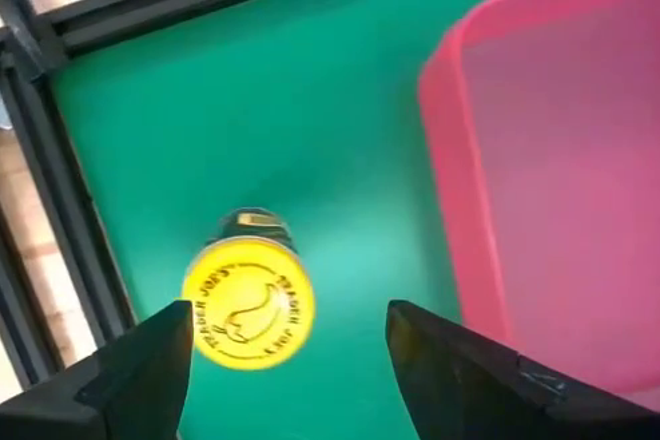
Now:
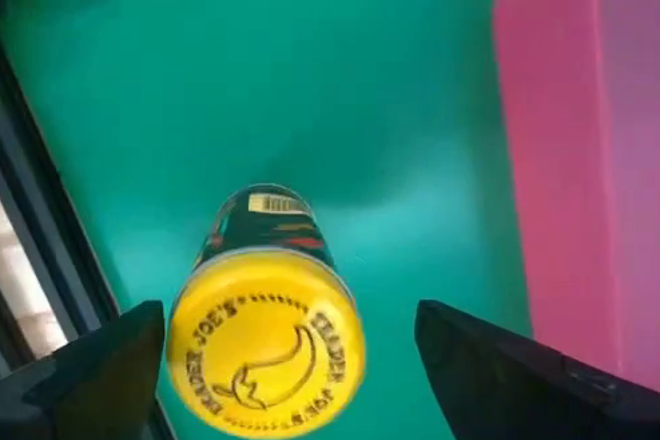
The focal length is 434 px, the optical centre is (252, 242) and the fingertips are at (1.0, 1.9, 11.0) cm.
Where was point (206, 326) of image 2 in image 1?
[208, 283]
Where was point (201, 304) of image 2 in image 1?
[204, 271]
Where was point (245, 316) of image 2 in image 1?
[234, 277]
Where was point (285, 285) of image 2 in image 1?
[260, 258]
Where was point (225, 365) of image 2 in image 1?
[220, 311]
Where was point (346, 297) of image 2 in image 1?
[302, 268]
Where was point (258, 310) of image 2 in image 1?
[242, 273]
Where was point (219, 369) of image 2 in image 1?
[216, 314]
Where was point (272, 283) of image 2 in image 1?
[252, 257]
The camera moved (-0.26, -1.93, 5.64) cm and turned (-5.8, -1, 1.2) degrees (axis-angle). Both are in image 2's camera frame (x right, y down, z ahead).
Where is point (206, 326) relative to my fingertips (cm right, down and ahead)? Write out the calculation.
Same point in image 1: (208, 283)
Lens distortion: small
With the camera's turn undone = (208, 283) rotated by (5.8, 1, -1.2) degrees = (216, 240)
Disparity in y = 240 − 326 = -86 px
Pixels from centre = 240 − 242 = -2 px
Depth = (focal length × move down − pixels from centre × move ahead) / disparity = (434 × (-1.93) − (-2) × 5.64) / (-86) = (-837.62 − (-11.28)) / (-86) = -826.34 / (-86) = 9.6 cm
Right of the camera = (x − centre x) × depth / focal length = (206 − 252) × 9.6 / 434 = -1.0 cm
Down from the camera = (y − centre y) × depth / focal length = (326 − 242) × 9.6 / 434 = 1.9 cm
Offset = (right, down, depth) − fingertips = (-1.0, 1.9, 9.6) − (1.0, 1.9, 11.0) = (-2.0, 0.0, -1.4) cm
Between the fingers? maybe
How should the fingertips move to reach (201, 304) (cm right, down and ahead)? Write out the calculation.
Same point in image 1: (204, 271)
Lens distortion: small
With the camera's turn undone = (204, 271) rotated by (5.8, 1, -1.2) degrees = (212, 228)
Disparity in y = 228 − 304 = -76 px
Pixels from centre = 228 − 242 = -14 px
Depth = (focal length × move down − pixels from centre × move ahead) / disparity = (434 × (-1.93) − (-14) × 5.64) / (-76) = (-837.62 − (-78.96)) / (-76) = -758.66 / (-76) = 10.0 cm
Right of the camera = (x − centre x) × depth / focal length = (201 − 252) × 10.0 / 434 = -1.2 cm
Down from the camera = (y − centre y) × depth / focal length = (304 − 242) × 10.0 / 434 = 1.4 cm
Offset = (right, down, depth) − fingertips = (-1.2, 1.4, 10.0) − (1.0, 1.9, 11.0) = (-2.2, -0.5, -1.0) cm
Between the fingers? maybe
